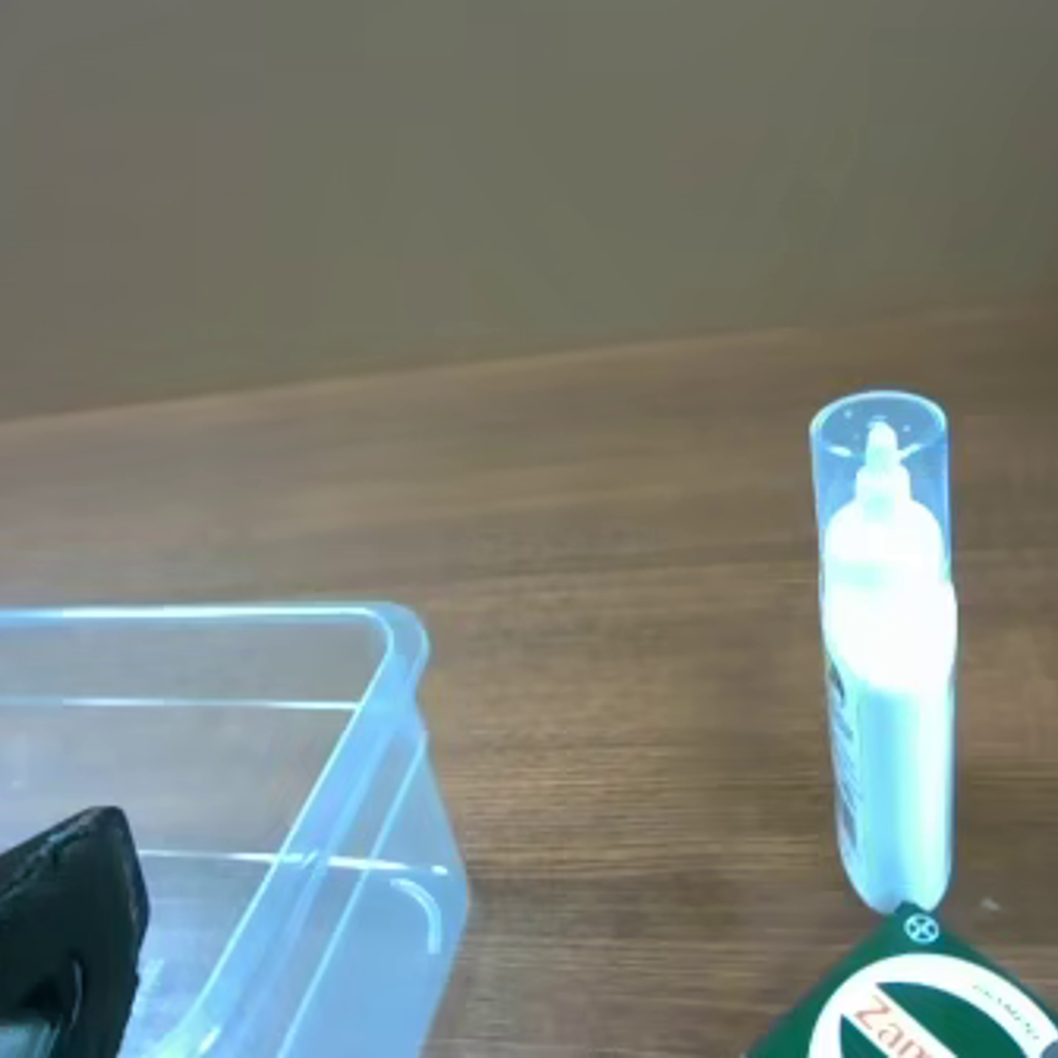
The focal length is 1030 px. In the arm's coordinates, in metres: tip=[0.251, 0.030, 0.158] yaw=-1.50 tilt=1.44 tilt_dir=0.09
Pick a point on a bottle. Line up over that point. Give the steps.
Bottle: at (880, 429)
Spot straight below the gripper: below the image
Gap right in the image: about 0.041 m
Gap up in the image: about 0.125 m
Image right, in the arm's axes = (cos(yaw), sin(yaw)) = (cos(-1.50), sin(-1.50)) = (0.071, -0.997)
Image up, in the arm's axes = (-sin(yaw), cos(yaw)) = (0.997, 0.071)
Move = gap right * image right + gap up * image up = 0.041 * (0.071, -0.997) + 0.125 * (0.997, 0.071) = (0.128, -0.032) m
New position = tip + move = (0.251, 0.030) + (0.128, -0.032) = (0.379, -0.002) m
Length of the move = sqrt(0.128^2 + (-0.032)^2) = 0.132 m
Lined up before the move (within 0.02 m)? 0.132 >= 0.02, so no
